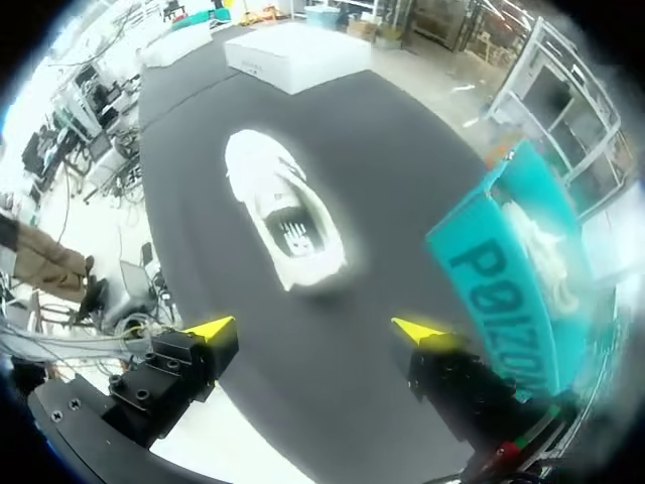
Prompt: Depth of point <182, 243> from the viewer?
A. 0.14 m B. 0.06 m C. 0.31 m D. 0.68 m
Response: C

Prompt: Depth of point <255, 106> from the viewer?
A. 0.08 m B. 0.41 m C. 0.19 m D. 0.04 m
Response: B

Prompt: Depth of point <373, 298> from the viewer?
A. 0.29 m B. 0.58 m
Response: A

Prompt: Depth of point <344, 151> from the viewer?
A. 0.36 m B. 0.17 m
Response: A

